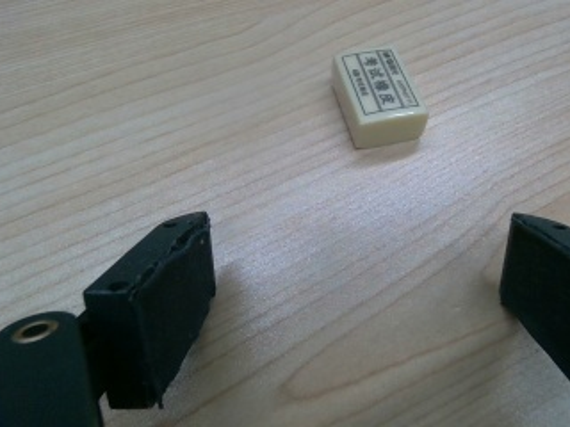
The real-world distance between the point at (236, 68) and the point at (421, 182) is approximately 8.1 cm.
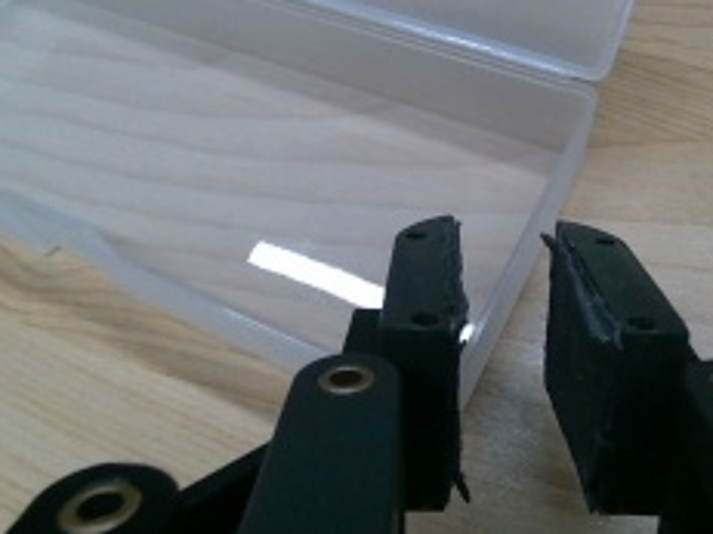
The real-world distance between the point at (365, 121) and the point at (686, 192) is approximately 7.1 cm.
